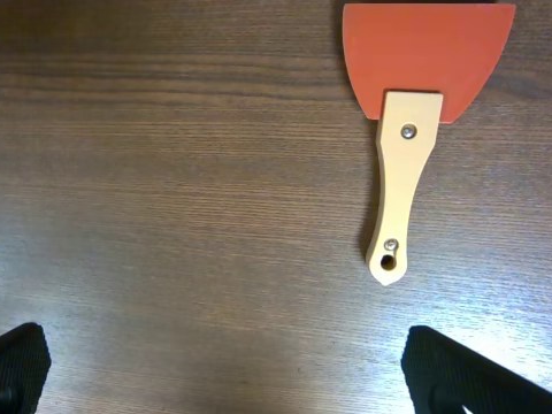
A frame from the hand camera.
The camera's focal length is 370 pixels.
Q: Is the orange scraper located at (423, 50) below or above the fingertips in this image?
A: above
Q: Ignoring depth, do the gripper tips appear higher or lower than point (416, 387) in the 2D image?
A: higher
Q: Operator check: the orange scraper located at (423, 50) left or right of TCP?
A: right
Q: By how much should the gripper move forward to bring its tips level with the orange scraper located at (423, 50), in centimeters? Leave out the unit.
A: 18.1
